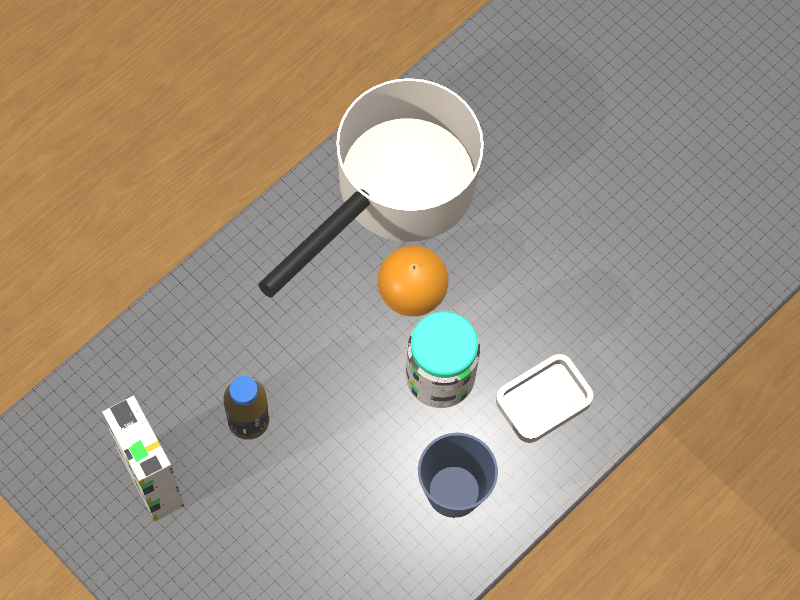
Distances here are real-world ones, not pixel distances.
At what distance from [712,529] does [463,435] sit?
3.048 feet

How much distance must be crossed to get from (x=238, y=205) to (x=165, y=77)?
0.875 feet

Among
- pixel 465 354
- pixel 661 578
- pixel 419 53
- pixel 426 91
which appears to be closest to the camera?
pixel 465 354

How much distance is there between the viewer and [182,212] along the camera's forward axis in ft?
9.906

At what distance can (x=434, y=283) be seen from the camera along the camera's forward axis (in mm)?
2117

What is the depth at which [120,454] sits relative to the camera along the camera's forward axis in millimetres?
2057

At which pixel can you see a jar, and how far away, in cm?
(442,359), 203.3 cm

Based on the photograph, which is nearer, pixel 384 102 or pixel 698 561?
pixel 384 102

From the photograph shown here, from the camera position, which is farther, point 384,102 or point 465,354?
point 384,102

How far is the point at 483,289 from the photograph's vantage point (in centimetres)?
218.8

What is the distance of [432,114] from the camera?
224.3 cm

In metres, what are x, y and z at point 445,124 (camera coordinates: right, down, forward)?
(0.055, -0.212, 2.248)

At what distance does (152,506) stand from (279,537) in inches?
5.87

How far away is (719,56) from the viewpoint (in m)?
2.310

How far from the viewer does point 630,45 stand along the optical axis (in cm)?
231.3

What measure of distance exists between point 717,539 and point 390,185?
0.933 meters

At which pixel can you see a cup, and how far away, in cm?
(457, 473), 210.0 cm

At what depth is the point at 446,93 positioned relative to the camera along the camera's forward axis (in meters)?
2.183

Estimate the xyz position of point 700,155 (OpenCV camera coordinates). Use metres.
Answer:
(0.365, -0.175, 2.259)
